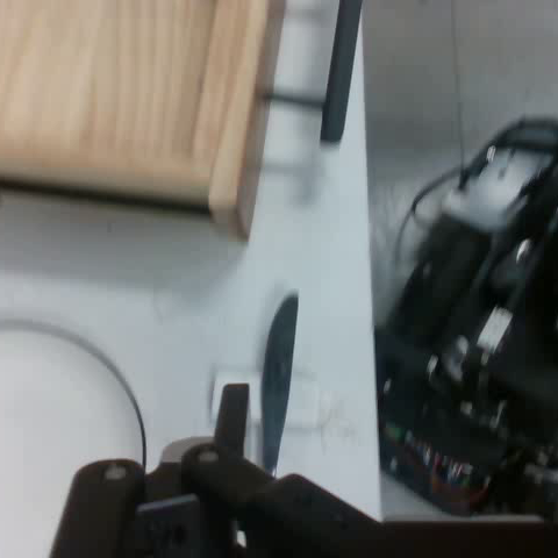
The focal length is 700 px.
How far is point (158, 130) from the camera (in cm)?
50.7
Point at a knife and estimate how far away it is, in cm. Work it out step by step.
Location: (279, 348)
Edge pixels: (261, 382), (290, 385)
Size in pixels = √((290 − 261)² + (385 − 382)²) = 29 px
True size ≈ 2.0 cm
Depth = focal length × true size / size in pixels = 700 × 2.0 / 29 = 48.3 cm
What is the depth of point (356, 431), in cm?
47.4
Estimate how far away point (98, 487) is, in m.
0.117
